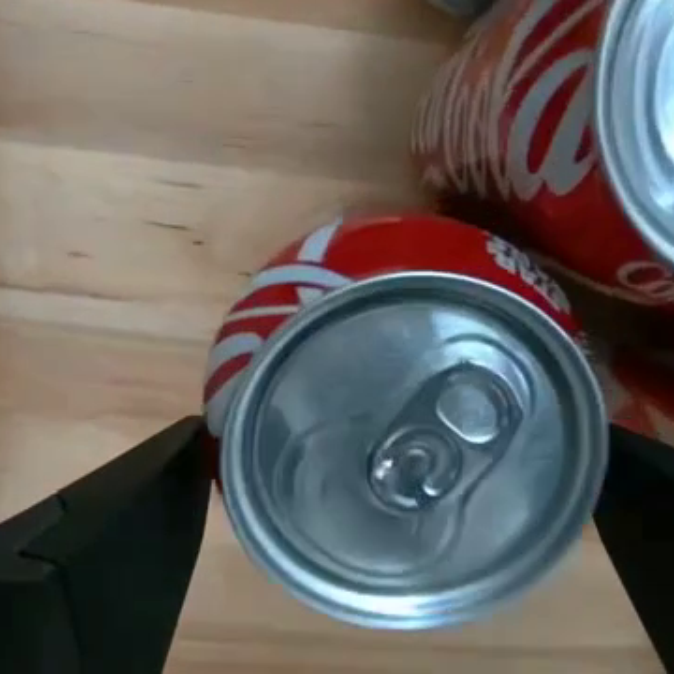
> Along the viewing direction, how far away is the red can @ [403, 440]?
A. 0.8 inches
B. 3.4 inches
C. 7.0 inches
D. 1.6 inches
B.
